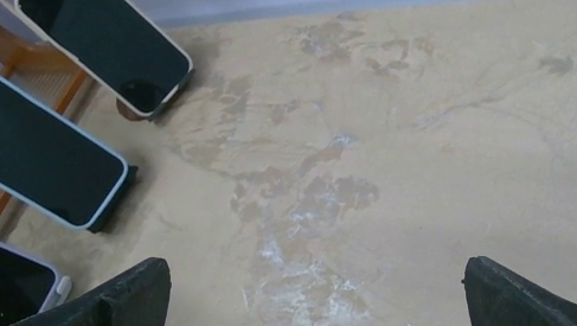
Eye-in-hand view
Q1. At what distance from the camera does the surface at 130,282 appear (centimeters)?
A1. I'd estimate 12.2 cm.

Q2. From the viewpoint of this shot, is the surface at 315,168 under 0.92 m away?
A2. yes

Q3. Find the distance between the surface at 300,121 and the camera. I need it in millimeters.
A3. The surface at 300,121 sits about 435 mm away.

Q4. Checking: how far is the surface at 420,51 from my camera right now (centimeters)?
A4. Looks like 41.5 cm.

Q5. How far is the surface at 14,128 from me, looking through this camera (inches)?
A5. Estimated at 17.1 in.

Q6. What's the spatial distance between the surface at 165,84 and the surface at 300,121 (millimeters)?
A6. About 156 mm.

